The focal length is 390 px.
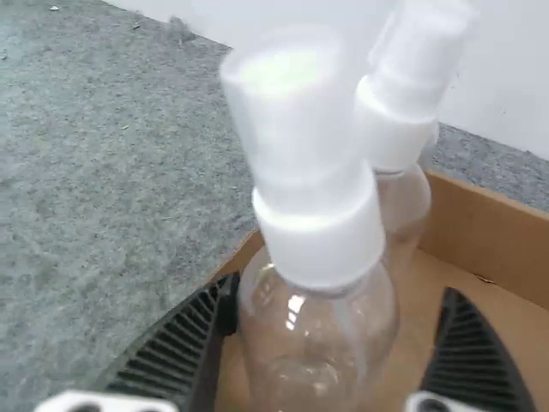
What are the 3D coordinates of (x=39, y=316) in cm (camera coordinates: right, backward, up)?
(-12.6, -20.1, -5.7)

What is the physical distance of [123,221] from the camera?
24.9cm

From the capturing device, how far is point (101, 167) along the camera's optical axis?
0.28 meters

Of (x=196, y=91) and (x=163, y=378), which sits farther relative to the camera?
(x=196, y=91)

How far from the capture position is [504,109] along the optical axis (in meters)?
0.30

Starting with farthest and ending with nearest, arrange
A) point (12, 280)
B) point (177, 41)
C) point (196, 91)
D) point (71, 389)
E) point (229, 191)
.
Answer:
point (177, 41) > point (196, 91) > point (229, 191) > point (12, 280) > point (71, 389)

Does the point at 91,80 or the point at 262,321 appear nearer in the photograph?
the point at 262,321

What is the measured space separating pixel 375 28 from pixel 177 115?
0.18m

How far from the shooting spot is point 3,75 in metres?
0.36

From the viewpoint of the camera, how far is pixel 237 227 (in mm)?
252

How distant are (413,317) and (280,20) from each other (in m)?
0.30

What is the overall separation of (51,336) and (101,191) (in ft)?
0.34

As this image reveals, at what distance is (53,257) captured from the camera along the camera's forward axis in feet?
0.74

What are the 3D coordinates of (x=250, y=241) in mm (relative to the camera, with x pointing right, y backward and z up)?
(-16, -191, -17)

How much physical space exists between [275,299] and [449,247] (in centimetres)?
16.3

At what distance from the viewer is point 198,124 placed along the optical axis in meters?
0.33

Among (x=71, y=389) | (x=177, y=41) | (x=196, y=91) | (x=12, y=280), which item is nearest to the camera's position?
(x=71, y=389)

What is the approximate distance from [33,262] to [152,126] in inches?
5.62

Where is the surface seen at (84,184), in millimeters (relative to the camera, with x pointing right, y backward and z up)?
(-137, -269, 16)

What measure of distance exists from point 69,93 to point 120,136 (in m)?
0.09

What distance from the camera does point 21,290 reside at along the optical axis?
21.0 cm

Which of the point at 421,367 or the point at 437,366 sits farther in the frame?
the point at 421,367

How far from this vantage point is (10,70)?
369 millimetres
